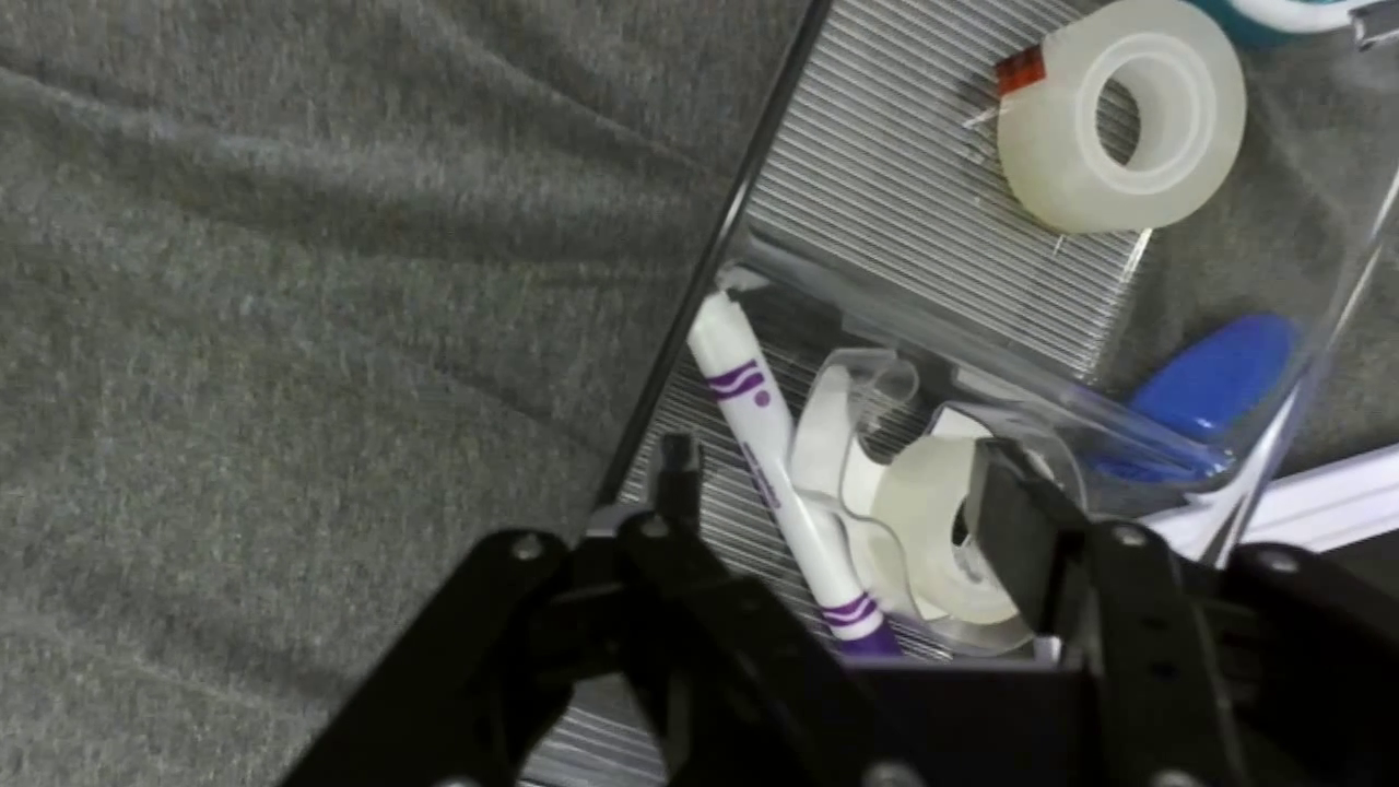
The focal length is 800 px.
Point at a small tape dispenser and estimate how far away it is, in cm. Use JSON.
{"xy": [896, 498], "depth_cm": 20.5}
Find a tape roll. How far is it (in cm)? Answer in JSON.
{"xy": [1149, 45], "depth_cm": 19.4}
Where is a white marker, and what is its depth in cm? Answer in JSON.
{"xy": [726, 348], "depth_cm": 20.1}
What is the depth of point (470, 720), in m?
0.085
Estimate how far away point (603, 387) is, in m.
0.211
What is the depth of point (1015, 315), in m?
0.224
